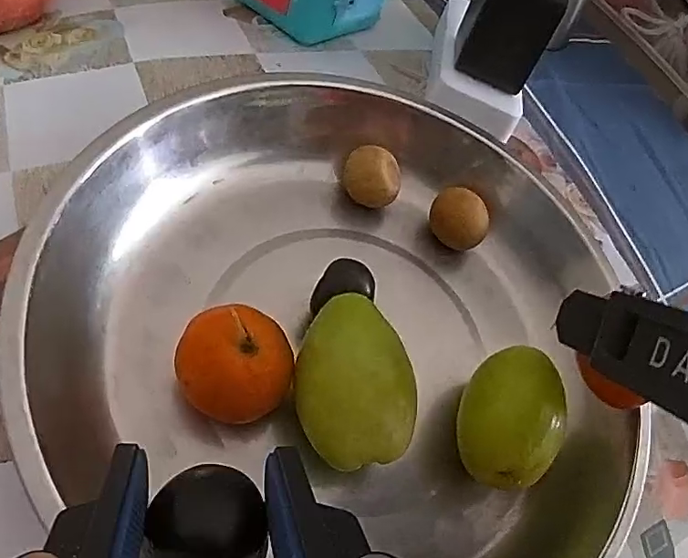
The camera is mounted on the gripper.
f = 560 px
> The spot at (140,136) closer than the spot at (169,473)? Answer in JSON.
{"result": false}
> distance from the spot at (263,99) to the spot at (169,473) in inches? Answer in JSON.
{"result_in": 6.0}
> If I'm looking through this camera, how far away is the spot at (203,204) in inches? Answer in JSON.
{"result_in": 8.6}
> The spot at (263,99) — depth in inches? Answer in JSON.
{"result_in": 8.9}
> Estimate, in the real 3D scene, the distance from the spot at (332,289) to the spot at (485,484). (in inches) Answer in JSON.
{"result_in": 3.6}
